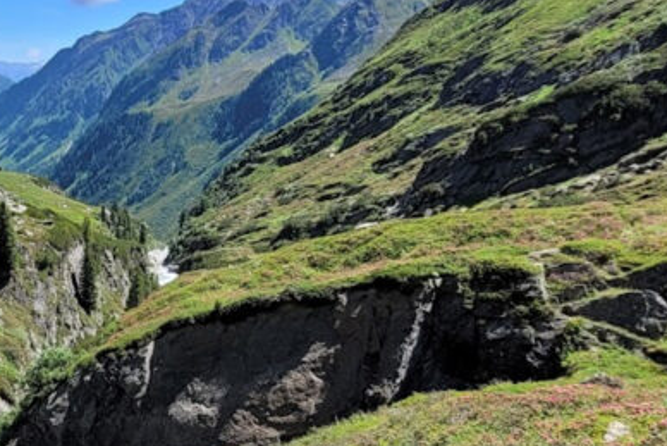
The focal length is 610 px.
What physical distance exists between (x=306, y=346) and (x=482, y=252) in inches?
428

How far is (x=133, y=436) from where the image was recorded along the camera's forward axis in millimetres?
34074

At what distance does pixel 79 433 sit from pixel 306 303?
680 inches

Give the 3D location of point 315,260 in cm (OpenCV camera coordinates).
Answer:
(-160, 276, 4262)

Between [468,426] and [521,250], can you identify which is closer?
[468,426]

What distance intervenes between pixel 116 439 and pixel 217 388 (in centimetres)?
793

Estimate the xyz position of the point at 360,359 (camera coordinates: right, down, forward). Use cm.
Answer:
(117, 746, 3363)

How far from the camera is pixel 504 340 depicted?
32.1 m

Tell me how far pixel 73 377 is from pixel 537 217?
31854mm

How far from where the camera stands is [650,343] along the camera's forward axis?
30372 millimetres

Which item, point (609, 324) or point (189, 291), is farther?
point (189, 291)

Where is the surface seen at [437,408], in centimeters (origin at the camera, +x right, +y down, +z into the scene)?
(360, 700, 2352)

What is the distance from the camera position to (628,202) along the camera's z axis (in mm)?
53058

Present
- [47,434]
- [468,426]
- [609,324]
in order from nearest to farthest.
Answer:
[468,426], [609,324], [47,434]

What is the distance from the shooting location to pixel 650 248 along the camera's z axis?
35139 millimetres

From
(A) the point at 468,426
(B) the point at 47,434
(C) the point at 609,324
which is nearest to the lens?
(A) the point at 468,426

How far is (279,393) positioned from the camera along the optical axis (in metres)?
32.9

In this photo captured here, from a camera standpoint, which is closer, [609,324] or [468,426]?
[468,426]

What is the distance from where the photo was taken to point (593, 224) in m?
41.4

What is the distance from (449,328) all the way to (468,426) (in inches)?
530

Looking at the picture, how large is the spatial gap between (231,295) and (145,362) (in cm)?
681

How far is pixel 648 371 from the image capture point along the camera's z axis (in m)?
28.1

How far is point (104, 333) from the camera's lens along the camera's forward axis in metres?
42.8
